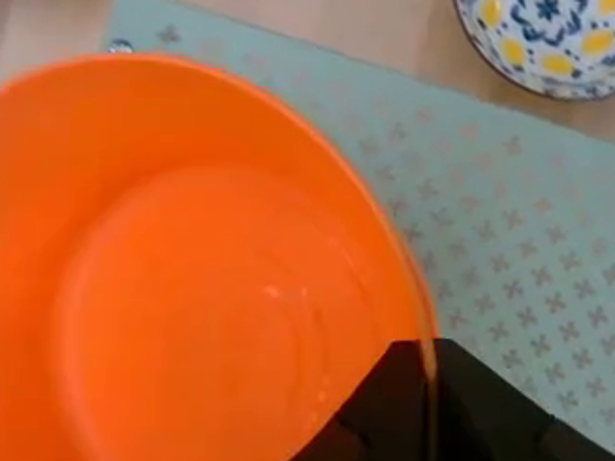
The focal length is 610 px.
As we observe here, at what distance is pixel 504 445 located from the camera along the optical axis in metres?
0.065

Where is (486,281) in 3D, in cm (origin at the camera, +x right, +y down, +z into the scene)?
(6.7, 1.9, 22.3)

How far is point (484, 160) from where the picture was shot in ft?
0.729

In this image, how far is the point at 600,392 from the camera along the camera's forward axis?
0.219 meters

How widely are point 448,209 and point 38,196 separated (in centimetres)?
13.9

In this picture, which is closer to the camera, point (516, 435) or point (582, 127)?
point (516, 435)

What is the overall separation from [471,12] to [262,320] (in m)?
0.240

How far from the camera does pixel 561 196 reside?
8.66 inches

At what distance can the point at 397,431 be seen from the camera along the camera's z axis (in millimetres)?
69

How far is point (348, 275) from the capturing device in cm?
14.0

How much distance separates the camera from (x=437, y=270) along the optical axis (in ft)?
0.735

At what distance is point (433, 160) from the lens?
224 mm

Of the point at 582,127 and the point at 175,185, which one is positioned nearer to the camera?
the point at 175,185

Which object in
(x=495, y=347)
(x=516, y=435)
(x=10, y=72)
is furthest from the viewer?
(x=10, y=72)

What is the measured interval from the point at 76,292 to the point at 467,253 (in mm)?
135

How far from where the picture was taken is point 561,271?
0.220 meters

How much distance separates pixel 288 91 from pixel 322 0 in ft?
0.526

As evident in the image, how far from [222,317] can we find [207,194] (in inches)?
1.17

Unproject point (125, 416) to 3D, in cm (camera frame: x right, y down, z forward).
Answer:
(-4.6, 4.7, 15.5)

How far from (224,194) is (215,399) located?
50 millimetres

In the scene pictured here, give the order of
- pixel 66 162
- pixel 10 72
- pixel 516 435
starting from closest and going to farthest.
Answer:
pixel 516 435 < pixel 66 162 < pixel 10 72

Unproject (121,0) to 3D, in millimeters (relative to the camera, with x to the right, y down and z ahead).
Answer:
(-67, -83, 229)

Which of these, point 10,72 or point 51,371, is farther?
point 10,72
